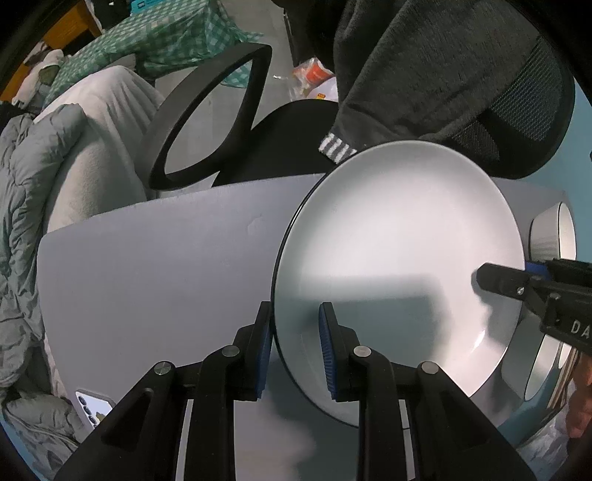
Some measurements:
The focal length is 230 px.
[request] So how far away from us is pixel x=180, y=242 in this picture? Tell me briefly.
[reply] From where the picture was taken, pixel x=180, y=242 is about 5.4 inches away.
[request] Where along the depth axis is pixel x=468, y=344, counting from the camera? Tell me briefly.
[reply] The camera is separated from pixel x=468, y=344 by 4.3 inches.
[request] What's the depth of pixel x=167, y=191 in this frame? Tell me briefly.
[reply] From the viewpoint of this photo, pixel x=167, y=191 is 9.7 inches away.
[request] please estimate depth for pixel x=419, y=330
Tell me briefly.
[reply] Looking through the camera, pixel x=419, y=330 is about 4.7 inches away.
